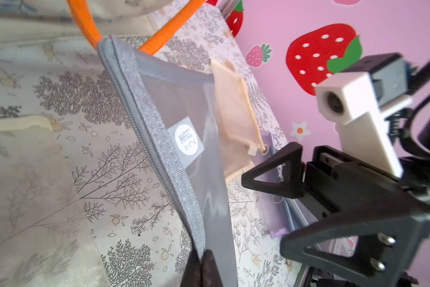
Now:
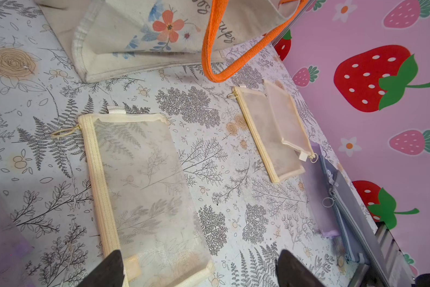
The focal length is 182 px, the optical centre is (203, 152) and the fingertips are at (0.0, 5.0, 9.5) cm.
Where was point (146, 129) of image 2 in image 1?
[10, 143]
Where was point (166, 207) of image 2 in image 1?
[47, 263]
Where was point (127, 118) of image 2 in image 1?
out of view
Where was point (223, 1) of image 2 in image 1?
out of view
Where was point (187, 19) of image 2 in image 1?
out of view
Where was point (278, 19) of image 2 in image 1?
out of view
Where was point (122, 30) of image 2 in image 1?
out of view
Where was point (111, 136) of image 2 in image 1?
out of view
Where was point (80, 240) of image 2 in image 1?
out of view
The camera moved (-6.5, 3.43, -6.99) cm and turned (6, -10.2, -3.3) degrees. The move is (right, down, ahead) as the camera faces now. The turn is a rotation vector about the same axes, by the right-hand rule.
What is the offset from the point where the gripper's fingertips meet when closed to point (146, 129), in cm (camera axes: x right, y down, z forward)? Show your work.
In image 1: (10, 143)
Lens distortion: small
Without the rotation = (10, 143) rotated by (-6, 10.2, 3.3) degrees = (69, 153)
Parallax in x = 69 - 146 = -77 px
Pixels from centre = 69 - 203 = -134 px
Depth = (focal length * move right - pixels from centre * move ahead) / parallax = (182 * (-6.5) - (-134) * (-6.99)) / (-77) = (-1183 - 936.66) / (-77) = -2119.66 / (-77) = 27.5 cm
Right of the camera ~ -8.6 cm
Down from the camera ~ -3.3 cm
From the fingertips = (right, down, depth) - fingertips = (-8.6, -3.3, 27.5) - (0.0, 5.0, 9.5) = (-8.6, -8.3, 18.0) cm
If I closed now, would that point be between the fingertips? no
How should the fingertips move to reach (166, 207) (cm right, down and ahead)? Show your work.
In image 1: (47, 263)
Lens distortion: small
Without the rotation = (47, 263) rotated by (-6, 10.2, 3.3) degrees = (83, 266)
Parallax in x = 83 - 166 = -83 px
Pixels from centre = 83 - 203 = -120 px
Depth = (focal length * move right - pixels from centre * move ahead) / parallax = (182 * (-6.5) - (-120) * (-6.99)) / (-83) = (-1183 - 838.8) / (-83) = -2021.8 / (-83) = 24.4 cm
Right of the camera ~ -4.9 cm
Down from the camera ~ 6.7 cm
From the fingertips = (right, down, depth) - fingertips = (-4.9, 6.7, 24.4) - (0.0, 5.0, 9.5) = (-4.9, 1.7, 14.9) cm
If I closed now, would that point be between the fingertips? no
